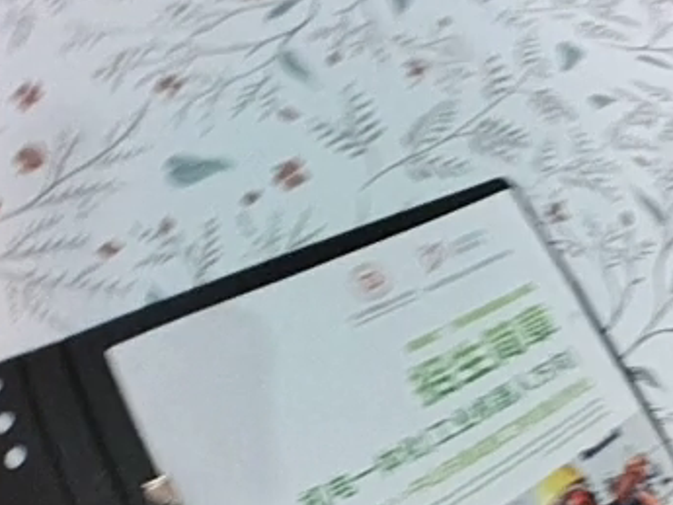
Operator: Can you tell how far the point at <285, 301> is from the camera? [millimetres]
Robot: 286 mm
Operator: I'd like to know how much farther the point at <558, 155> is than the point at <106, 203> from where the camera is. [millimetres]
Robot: 71 mm
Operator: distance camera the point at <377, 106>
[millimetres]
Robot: 349 mm
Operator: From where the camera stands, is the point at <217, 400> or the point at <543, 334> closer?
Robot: the point at <217, 400>
